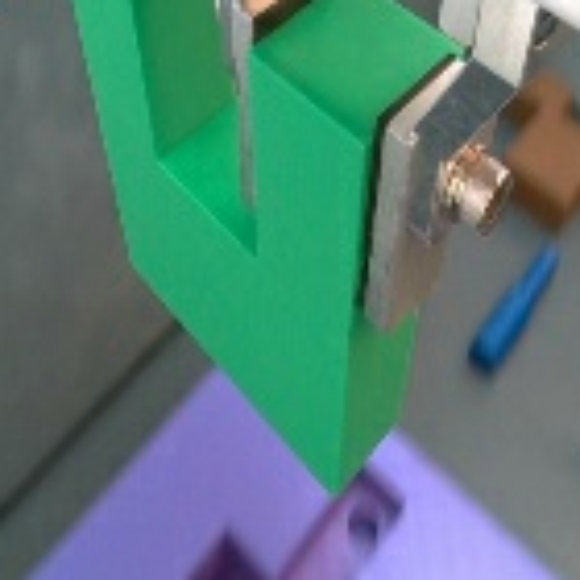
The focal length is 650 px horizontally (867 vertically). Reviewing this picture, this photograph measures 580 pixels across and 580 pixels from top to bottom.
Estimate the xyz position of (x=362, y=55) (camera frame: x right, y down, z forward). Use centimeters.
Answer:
(1.5, -3.5, 13.4)

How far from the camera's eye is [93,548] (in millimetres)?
345

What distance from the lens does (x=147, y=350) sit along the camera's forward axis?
469mm

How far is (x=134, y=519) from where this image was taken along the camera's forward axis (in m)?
0.35

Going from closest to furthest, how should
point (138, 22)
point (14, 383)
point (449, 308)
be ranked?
1. point (138, 22)
2. point (14, 383)
3. point (449, 308)

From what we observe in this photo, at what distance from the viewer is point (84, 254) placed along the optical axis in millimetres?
447

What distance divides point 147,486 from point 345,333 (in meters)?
0.24

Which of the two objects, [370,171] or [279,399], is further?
[279,399]

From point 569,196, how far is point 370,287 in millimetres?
423

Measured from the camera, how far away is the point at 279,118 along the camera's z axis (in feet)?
0.45

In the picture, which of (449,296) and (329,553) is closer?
(329,553)

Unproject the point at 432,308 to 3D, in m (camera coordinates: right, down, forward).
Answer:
(0.109, 0.011, 0.495)

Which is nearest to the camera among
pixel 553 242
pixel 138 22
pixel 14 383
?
pixel 138 22

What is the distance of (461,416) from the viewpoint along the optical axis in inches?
17.54

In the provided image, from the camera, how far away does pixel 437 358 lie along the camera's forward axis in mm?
471

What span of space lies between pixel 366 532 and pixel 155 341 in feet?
0.62

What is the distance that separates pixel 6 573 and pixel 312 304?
32.5 cm

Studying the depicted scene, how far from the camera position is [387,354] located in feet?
0.58

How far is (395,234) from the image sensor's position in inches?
5.05

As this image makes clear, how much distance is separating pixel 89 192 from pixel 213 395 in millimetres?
145

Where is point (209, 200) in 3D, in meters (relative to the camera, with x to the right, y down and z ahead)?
(-0.022, -0.018, 0.183)

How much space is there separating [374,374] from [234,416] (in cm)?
22.1

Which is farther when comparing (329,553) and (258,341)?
(329,553)
